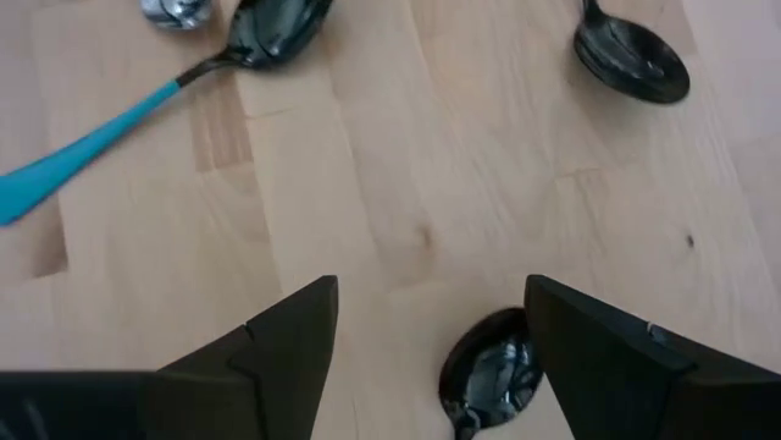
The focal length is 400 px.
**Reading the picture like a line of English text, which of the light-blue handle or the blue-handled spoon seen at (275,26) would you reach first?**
the light-blue handle

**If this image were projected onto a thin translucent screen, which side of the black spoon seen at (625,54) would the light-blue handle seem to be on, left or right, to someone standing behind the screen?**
right

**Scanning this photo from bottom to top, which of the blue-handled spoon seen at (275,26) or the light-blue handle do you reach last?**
the blue-handled spoon

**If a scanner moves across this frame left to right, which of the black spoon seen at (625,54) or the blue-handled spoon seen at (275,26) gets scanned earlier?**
the blue-handled spoon

